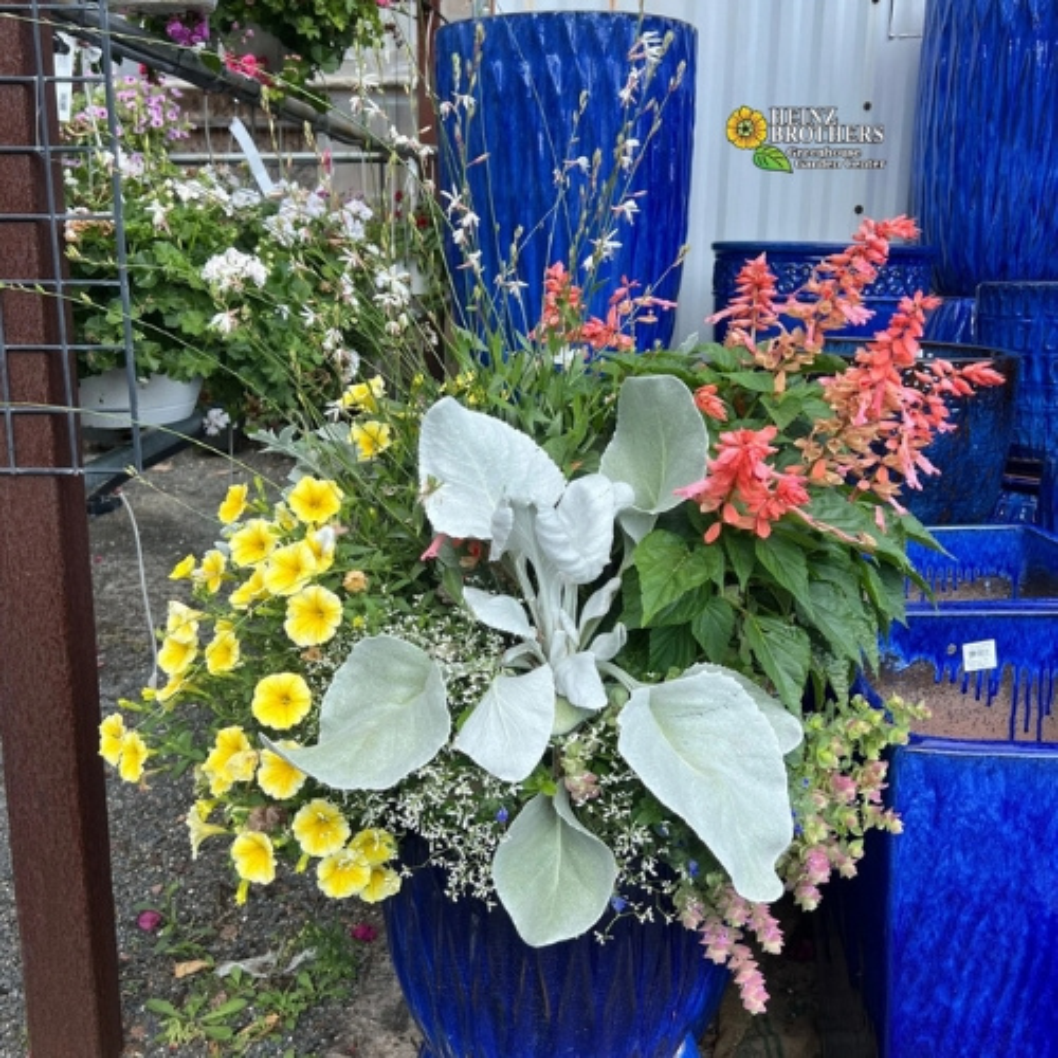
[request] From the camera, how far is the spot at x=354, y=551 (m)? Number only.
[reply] 2.53
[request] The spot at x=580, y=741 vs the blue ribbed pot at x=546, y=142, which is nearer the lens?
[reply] spot at x=580, y=741
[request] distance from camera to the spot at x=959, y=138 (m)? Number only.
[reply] 3.75
